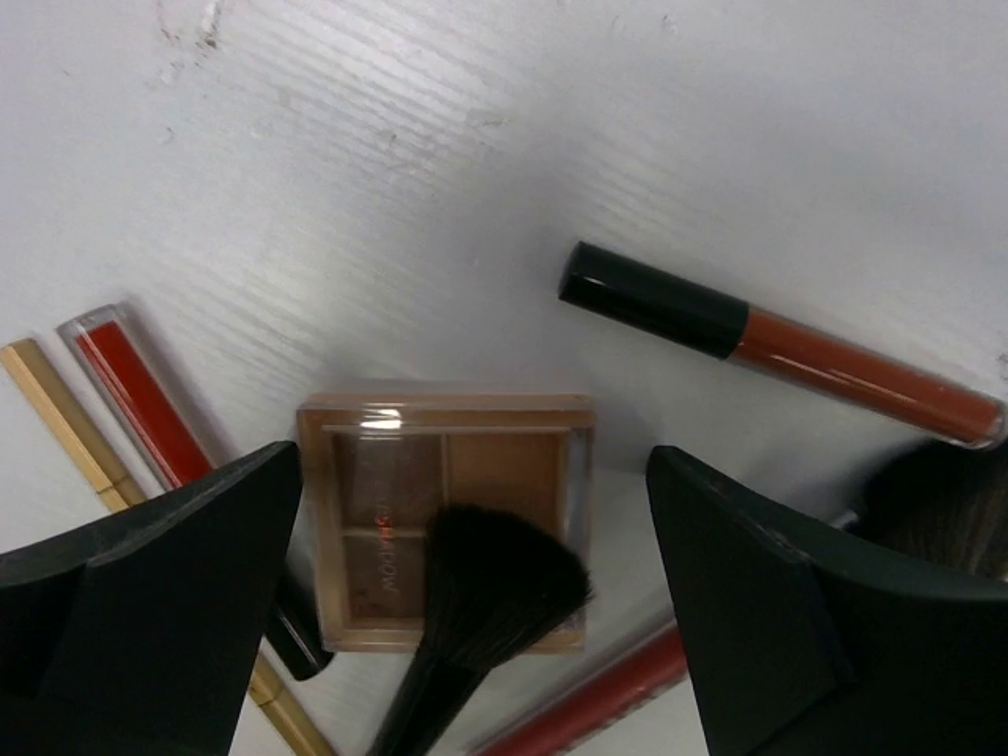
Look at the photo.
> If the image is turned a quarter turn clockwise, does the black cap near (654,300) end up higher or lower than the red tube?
Lower
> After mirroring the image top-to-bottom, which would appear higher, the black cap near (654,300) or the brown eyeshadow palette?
The brown eyeshadow palette
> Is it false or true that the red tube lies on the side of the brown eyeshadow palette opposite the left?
False
